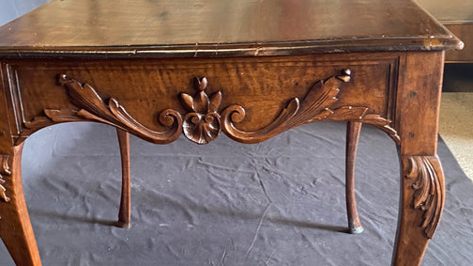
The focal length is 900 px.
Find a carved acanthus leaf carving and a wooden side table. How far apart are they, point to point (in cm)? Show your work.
Carved acanthus leaf carving: pixel (213, 117), depth ≈ 147.9 cm
Wooden side table: pixel (215, 94), depth ≈ 146.6 cm
Difference across the image ≈ 3.7 cm
Depth difference = 147.9 - 146.6 = 1.3 cm
Straight-line distance = √(difference across the image² + depth difference²) = √(3.7² + 1.3²) = 3.9 cm
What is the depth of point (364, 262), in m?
2.147
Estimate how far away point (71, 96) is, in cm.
148.6
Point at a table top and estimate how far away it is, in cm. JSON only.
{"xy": [218, 19], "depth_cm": 159.4}
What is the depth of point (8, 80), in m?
1.478
